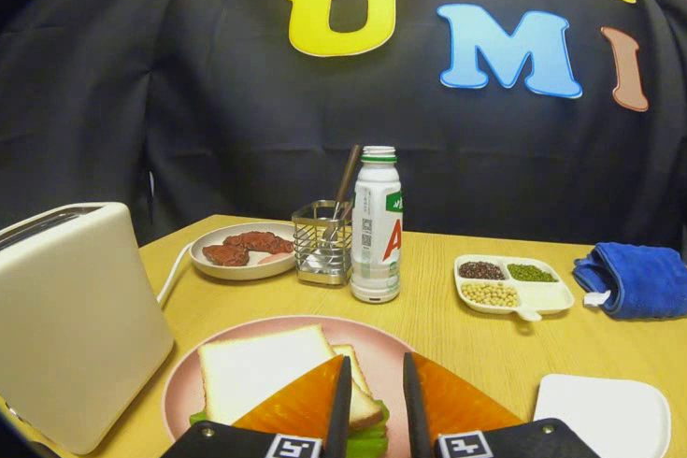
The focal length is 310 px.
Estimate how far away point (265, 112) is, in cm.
67.3
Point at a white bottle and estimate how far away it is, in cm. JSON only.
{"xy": [377, 226], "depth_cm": 33.7}
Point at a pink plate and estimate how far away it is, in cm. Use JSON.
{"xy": [383, 339], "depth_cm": 26.6}
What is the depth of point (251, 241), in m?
0.525
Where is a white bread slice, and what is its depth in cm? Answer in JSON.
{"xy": [254, 370], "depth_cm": 14.7}
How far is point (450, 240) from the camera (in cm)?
59.8
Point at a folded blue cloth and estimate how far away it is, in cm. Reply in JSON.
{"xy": [637, 279], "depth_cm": 29.7}
